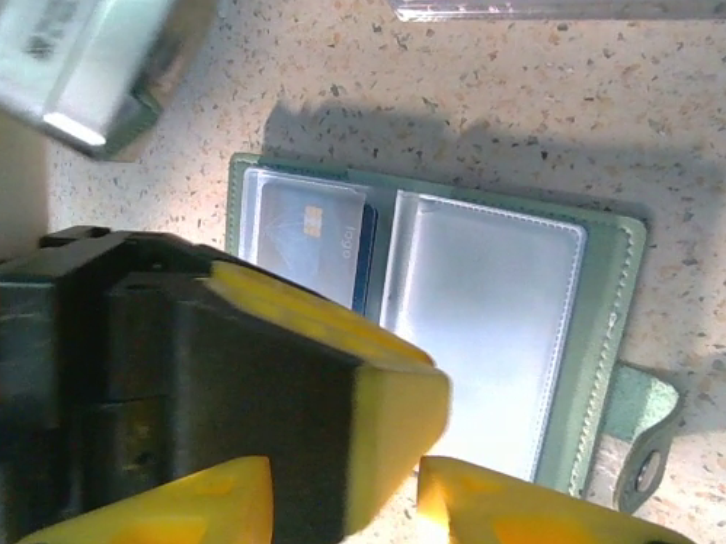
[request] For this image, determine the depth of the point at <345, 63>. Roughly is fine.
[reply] 205 mm.
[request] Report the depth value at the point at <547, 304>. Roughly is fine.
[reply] 166 mm.
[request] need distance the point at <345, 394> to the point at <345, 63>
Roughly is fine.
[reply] 141 mm.
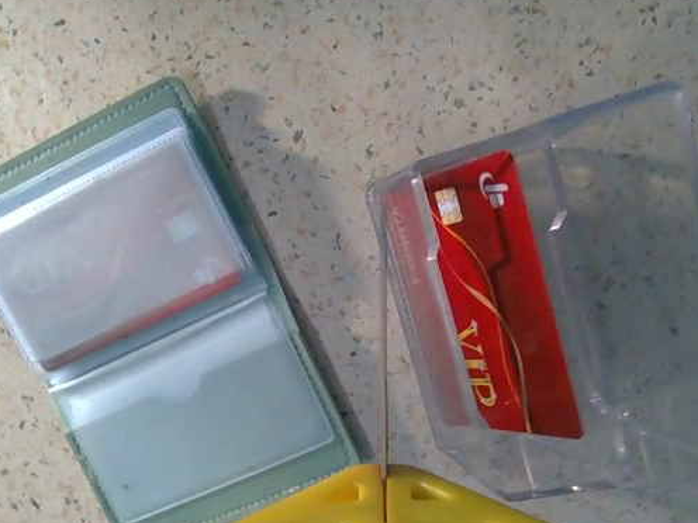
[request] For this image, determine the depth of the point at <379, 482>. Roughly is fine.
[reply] 80 mm.
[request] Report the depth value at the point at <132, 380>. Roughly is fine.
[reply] 210 mm.
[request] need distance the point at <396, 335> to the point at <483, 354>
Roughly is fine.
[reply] 41 mm.
